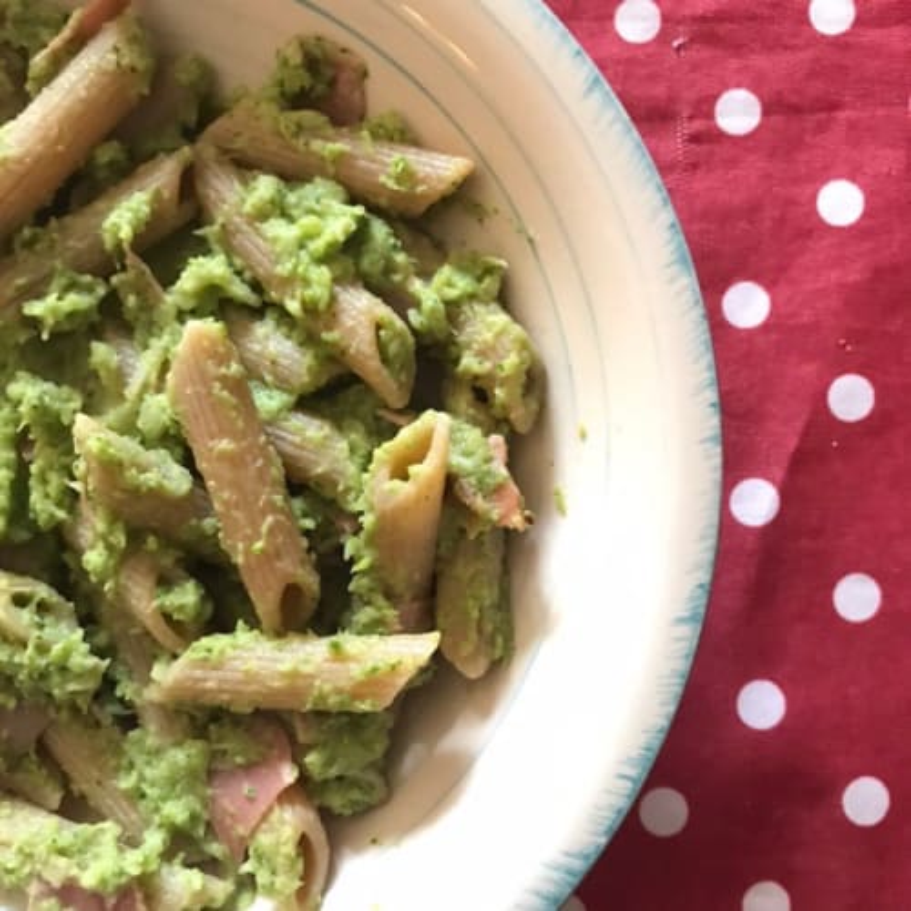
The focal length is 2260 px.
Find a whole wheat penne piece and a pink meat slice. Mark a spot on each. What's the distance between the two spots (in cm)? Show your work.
Whole wheat penne piece: at (241, 474), depth ~ 34.9 cm
Pink meat slice: at (250, 789), depth ~ 35.6 cm
Gap in the image plane ~ 5.0 cm
Depth gap = 35.6 - 34.9 = 0.7 cm
Straight-line distance = sqrt(gap in the image plane**2 + depth gap**2) = sqrt(5.0**2 + 0.7**2) = 5.0 cm
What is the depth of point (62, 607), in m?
0.36
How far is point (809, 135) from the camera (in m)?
0.41
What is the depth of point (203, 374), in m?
0.35
